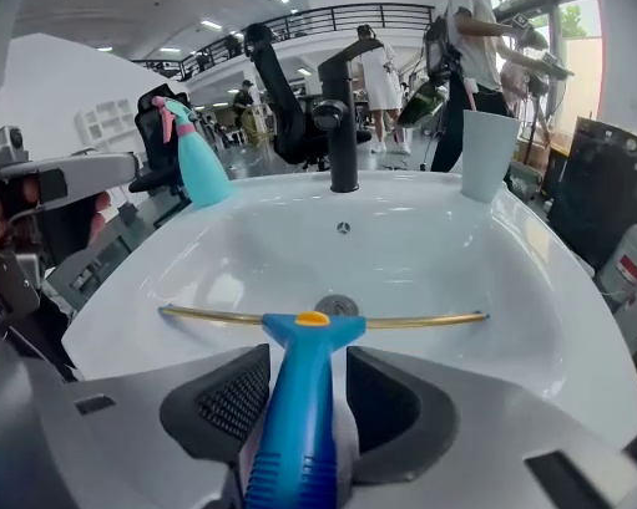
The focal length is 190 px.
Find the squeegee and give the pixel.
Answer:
[301,344]

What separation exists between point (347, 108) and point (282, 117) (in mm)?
992

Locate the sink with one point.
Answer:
(490,269)

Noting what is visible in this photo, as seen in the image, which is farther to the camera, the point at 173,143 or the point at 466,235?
the point at 173,143

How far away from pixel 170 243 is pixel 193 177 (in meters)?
0.128

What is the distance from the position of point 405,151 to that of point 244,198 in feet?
9.096

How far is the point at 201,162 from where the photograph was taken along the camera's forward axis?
275 mm

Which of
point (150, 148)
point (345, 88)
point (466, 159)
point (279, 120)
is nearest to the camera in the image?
point (345, 88)

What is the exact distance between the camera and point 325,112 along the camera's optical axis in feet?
0.511

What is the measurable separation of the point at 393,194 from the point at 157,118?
1996 mm

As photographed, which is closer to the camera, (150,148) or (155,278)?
(155,278)

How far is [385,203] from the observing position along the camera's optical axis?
24.7 cm

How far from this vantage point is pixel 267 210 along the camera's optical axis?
0.271 metres

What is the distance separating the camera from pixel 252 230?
0.886ft

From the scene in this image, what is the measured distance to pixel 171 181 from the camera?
1.128 metres

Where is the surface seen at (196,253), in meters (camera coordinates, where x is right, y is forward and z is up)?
(-0.173, 0.238, 0.002)

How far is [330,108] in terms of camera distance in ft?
0.517

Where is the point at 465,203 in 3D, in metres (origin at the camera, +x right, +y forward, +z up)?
(0.214, 0.232, 0.074)

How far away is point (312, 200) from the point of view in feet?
0.896
